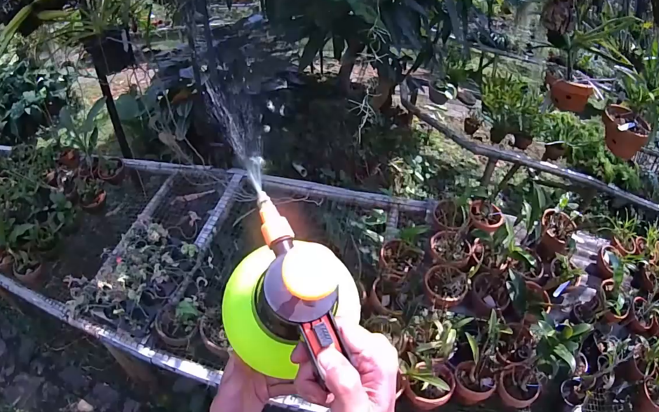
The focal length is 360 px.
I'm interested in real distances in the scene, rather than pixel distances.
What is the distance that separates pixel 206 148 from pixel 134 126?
2.858ft

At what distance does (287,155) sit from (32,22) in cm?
188.5

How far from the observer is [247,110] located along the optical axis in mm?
2105

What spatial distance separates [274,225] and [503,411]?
99.4cm

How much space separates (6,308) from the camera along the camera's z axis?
1.408m

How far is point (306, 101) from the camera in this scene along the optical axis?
2.381 m

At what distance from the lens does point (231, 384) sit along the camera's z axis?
0.364m

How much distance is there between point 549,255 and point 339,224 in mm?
886

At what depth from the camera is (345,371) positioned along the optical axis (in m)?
0.217

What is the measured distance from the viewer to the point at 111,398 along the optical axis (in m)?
1.208

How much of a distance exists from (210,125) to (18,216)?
3.922ft

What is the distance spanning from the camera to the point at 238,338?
1.073 ft

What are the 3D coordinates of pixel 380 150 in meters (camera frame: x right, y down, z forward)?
(0.350, -0.384, 2.437)

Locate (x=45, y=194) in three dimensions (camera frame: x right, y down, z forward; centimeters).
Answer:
(-125.5, -8.3, 124.0)

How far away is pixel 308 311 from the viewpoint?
0.231 metres

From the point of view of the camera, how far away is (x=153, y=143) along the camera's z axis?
2292mm

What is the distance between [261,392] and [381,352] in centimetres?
26.4

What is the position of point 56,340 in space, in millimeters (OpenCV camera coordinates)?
(-1392, 674, 1356)
